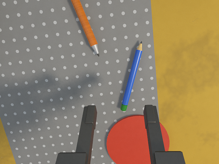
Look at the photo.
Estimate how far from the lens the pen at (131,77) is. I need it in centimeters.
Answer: 18.7 centimeters or so.
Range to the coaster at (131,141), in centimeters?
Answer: It's about 21.3 centimeters away.
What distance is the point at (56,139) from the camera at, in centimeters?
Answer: Roughly 22.8 centimeters.
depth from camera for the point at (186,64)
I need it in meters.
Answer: Looks like 0.185 meters.
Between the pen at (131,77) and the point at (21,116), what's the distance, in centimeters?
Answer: Somewhere around 16.9 centimeters.
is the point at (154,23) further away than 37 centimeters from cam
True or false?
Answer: false
